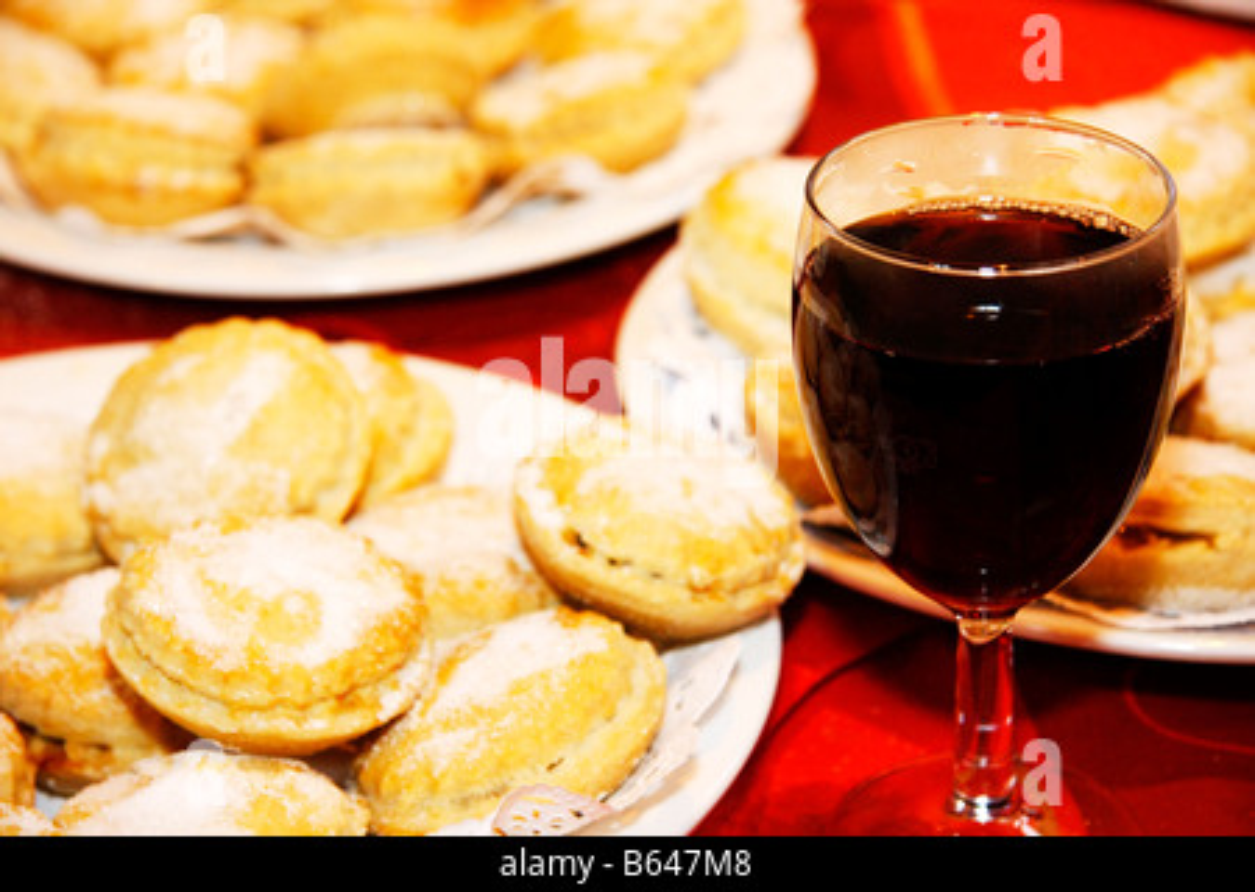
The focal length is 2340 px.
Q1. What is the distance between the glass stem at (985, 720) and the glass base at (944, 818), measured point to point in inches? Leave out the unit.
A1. 1.0

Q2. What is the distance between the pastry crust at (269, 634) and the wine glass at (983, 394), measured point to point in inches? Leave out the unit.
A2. 5.6

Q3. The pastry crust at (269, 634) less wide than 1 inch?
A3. no

